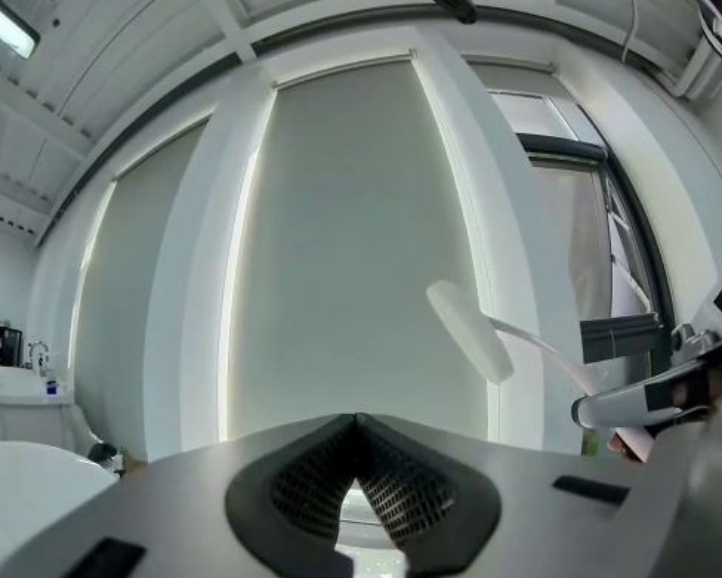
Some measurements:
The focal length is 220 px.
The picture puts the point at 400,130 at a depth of 84.4cm.
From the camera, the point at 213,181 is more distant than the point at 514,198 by 24.8cm.
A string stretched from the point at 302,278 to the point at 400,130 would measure 74.4cm.
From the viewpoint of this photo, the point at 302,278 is 71.4cm away.
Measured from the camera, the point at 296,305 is 68.9cm away.
